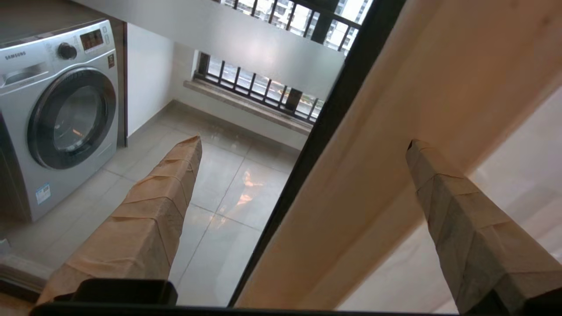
### Looking at this photo, what's the depth of the spot at pixel x=2, y=157 (meters)? Leave out the unit.
1.02

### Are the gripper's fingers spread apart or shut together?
The gripper is open, with its two fingers spread well apart.

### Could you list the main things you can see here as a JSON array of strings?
["washing machine", "tiled floor", "window with dark railings", "dark door or frame edge", "beige curtain-like panel", "two gripper fingers wrapped in brown tape"]

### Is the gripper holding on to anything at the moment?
No, nothing between its fingers.

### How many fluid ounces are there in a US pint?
There are 16 US fluid ounces in a US pint.

### From this vantage point, how far off is the spot at pixel x=214, y=81 (meters)? Leave out the unit.
2.12

### From where this photo was taken, how far away is the silver front-loading washing machine located at x=59, y=114 (meters)? Leave out the unit.
1.14

